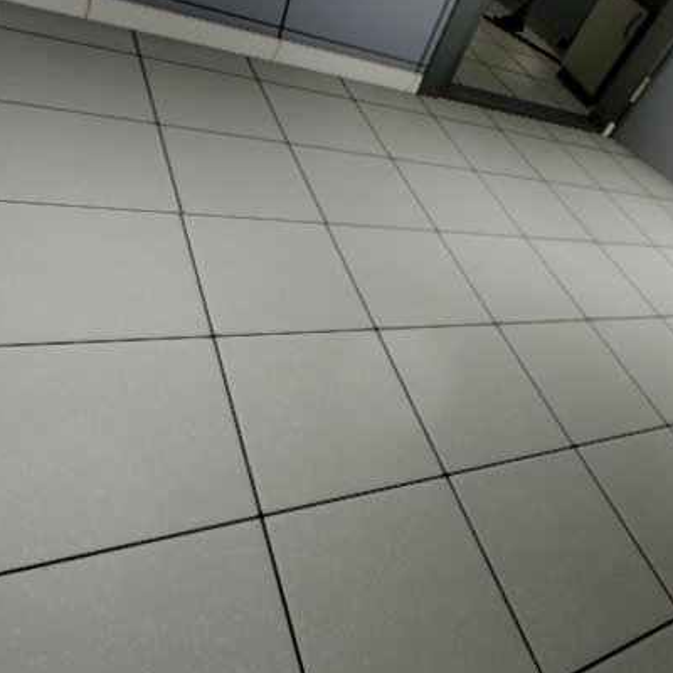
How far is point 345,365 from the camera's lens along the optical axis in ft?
4.99

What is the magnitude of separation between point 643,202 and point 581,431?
7.34 feet

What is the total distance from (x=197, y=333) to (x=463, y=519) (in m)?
0.82

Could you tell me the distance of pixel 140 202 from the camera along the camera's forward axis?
1687 millimetres

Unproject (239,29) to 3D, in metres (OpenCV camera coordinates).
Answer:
(-0.44, -1.43, 2.55)

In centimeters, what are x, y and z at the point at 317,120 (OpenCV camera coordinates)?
(-8, -97, 244)

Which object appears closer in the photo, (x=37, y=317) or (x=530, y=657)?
(x=530, y=657)

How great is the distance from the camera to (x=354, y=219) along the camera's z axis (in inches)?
79.6

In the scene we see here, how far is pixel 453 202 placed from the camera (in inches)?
93.6

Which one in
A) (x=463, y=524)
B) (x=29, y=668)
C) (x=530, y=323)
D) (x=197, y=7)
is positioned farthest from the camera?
(x=197, y=7)

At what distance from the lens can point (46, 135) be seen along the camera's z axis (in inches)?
68.8

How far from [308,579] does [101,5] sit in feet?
7.85

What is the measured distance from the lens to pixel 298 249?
1793mm

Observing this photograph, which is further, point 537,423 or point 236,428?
point 537,423

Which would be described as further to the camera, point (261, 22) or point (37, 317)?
point (261, 22)

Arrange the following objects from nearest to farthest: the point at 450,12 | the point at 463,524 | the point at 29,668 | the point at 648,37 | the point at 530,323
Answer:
the point at 29,668
the point at 463,524
the point at 530,323
the point at 450,12
the point at 648,37

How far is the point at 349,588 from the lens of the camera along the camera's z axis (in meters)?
1.12

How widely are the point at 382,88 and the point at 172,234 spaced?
72.9 inches

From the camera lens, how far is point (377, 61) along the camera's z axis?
2883mm

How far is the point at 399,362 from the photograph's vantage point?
1601 mm

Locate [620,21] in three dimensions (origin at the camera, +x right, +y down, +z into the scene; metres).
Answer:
(2.07, -2.29, 3.81)

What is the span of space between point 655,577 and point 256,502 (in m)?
1.09

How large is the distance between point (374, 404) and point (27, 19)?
2029 mm
